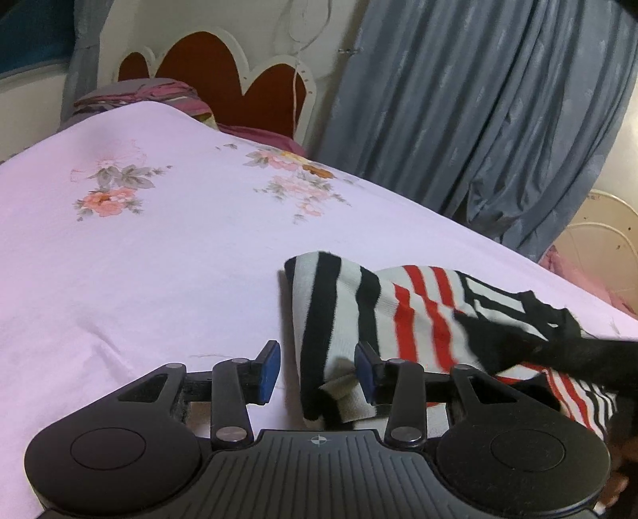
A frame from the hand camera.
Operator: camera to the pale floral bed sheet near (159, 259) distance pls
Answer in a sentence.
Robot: Its depth is about 8.4 inches.
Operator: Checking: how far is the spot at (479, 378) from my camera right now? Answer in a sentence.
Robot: The depth is 3.3 inches.
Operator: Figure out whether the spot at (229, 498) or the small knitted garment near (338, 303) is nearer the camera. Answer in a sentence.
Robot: I'd say the spot at (229, 498).
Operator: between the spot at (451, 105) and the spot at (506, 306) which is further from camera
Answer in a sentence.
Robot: The spot at (451, 105) is further.
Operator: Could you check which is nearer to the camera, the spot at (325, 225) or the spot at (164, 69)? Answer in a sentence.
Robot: The spot at (325, 225) is closest.
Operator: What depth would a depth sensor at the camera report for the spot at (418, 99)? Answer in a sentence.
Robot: Its depth is about 46.1 inches.
